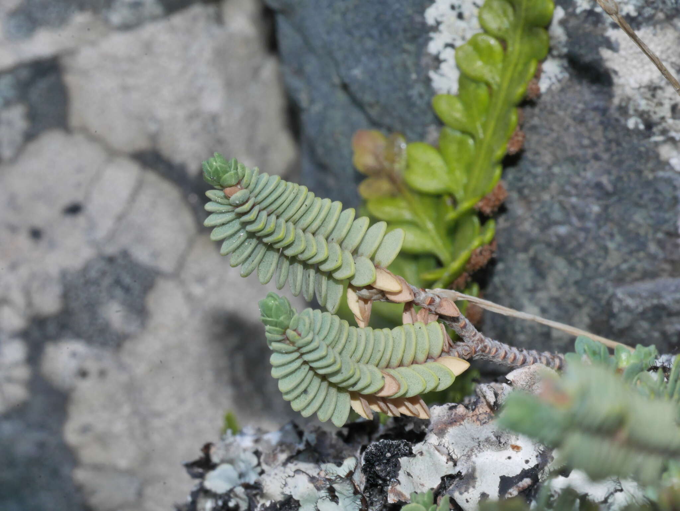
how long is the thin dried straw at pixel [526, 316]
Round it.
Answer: Around 1 inch.
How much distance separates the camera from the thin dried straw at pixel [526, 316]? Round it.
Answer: Around 5 inches.
